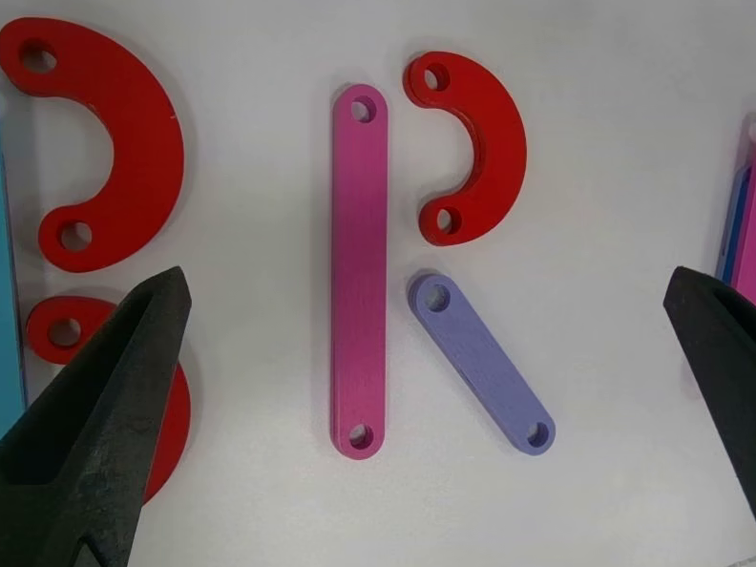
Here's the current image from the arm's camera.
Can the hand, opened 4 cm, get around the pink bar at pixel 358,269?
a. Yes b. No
a.
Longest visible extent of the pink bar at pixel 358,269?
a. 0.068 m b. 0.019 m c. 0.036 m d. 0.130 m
d.
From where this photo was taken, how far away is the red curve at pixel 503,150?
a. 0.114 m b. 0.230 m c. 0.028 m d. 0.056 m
b.
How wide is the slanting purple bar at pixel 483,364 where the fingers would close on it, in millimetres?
19 mm.
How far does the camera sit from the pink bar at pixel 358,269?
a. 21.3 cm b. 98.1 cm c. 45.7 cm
a.
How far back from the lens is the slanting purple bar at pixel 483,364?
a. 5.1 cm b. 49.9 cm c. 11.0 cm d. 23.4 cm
d.
